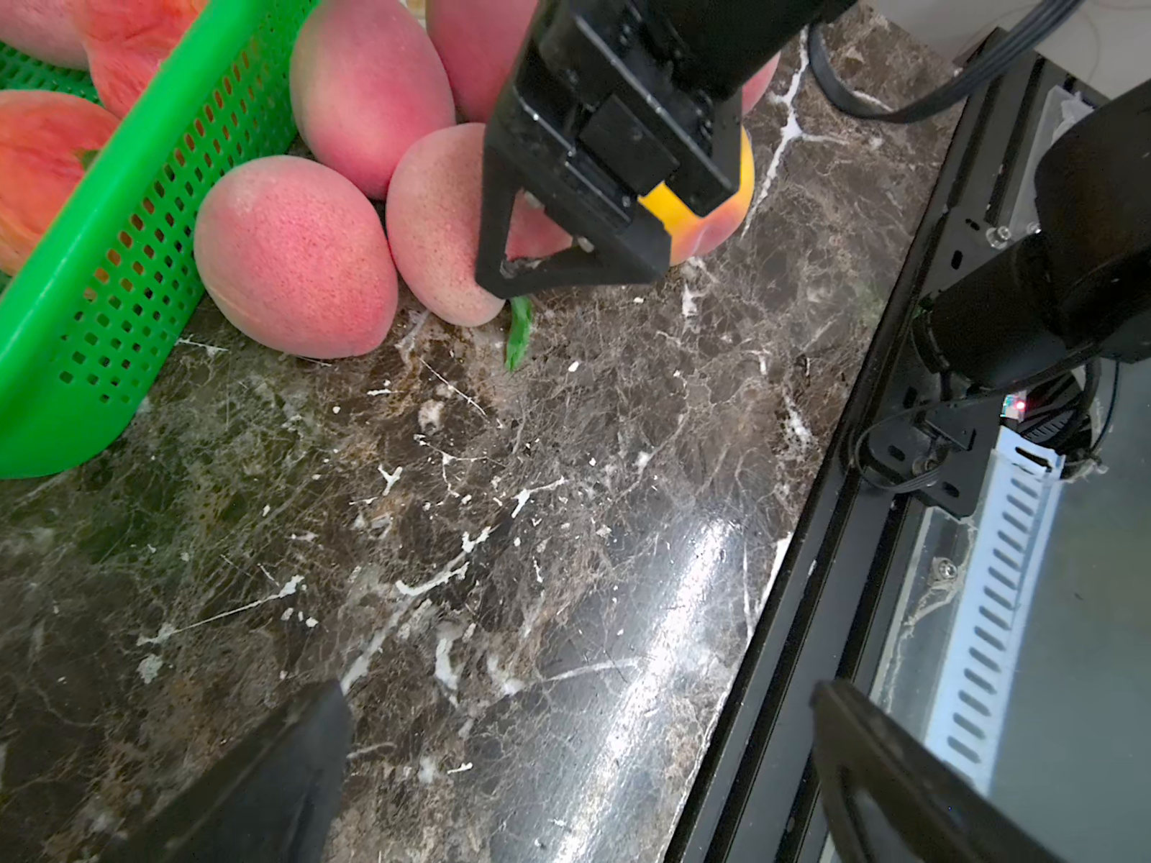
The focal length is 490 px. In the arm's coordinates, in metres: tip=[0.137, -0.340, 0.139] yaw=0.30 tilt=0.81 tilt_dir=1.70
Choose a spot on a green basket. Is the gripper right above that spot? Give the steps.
Green basket: at (42, 393)
Spot straight below the gripper: (525, 645)
Error right in the image ≈ -0.166 m
Error up in the image ≈ 0.080 m
Image right, in the arm's axes = (cos(yaw), sin(yaw)) = (cos(0.30), sin(0.30)) = (0.955, 0.296)
Image up, in the arm's axes = (-sin(yaw), cos(yaw)) = (-0.296, 0.955)
Move = error right * image right + error up * image up = -0.166 * (0.955, 0.296) + 0.080 * (-0.296, 0.955) = (-0.182, 0.027) m
Target = tip + move = (0.137, -0.340) + (-0.182, 0.027) = (-0.045, -0.313) m
Length of the move = sqrt((-0.182)^2 + 0.027^2) = 0.184 m
Lined up (within 0.02 m)? 0.184 >= 0.02, so no
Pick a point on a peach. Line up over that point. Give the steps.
Peach: at (296, 265)
Spot straight below the gripper: (525, 645)
Error right in the image ≈ -0.096 m
Error up in the image ≈ 0.131 m
Image right, in the arm's axes = (cos(yaw), sin(yaw)) = (cos(0.30), sin(0.30)) = (0.955, 0.296)
Image up, in the arm's axes = (-sin(yaw), cos(yaw)) = (-0.296, 0.955)
Move = error right * image right + error up * image up = -0.096 * (0.955, 0.296) + 0.131 * (-0.296, 0.955) = (-0.130, 0.097) m
Target = tip + move = (0.137, -0.340) + (-0.130, 0.097) = (0.007, -0.243) m
Length of the move = sqrt((-0.130)^2 + 0.097^2) = 0.162 m
Lined up to begin with (within 0.02 m)? 0.162 >= 0.02, so no
